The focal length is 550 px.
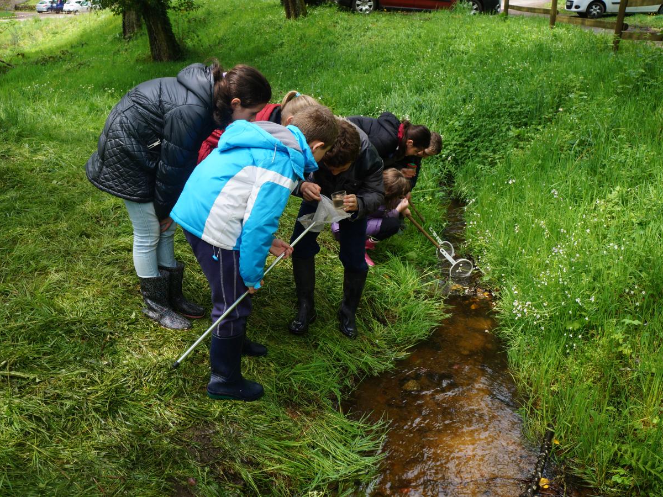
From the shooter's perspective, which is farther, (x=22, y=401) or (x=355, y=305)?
(x=355, y=305)

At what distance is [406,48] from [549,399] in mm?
7728

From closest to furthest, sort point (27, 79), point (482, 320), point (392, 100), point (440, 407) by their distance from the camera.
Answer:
point (440, 407)
point (482, 320)
point (392, 100)
point (27, 79)

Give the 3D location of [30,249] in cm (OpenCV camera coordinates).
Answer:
(-220, 1, 394)

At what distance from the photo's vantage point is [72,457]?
8.07ft

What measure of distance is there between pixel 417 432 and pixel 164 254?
72.1 inches

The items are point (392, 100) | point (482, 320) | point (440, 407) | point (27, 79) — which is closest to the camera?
point (440, 407)

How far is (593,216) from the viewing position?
4395 millimetres

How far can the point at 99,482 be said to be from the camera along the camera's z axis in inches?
94.0

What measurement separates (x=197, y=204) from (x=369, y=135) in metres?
1.77

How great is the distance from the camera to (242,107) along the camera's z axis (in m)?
2.69

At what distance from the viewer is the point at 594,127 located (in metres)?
5.52

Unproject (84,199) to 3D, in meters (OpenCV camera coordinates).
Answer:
(-2.25, -0.44, 4.92)

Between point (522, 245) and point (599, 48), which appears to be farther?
point (599, 48)

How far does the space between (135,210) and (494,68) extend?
6.23 m

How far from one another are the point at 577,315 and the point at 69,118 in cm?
650

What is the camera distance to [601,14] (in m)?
15.0

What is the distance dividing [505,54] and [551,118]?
247 centimetres

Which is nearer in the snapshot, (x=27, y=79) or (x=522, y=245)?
(x=522, y=245)

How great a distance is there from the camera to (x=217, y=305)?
272 cm

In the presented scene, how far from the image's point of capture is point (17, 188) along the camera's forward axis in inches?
195

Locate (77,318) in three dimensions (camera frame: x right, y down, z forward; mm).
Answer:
(-1540, 424, 3276)

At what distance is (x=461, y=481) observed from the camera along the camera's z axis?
2784mm
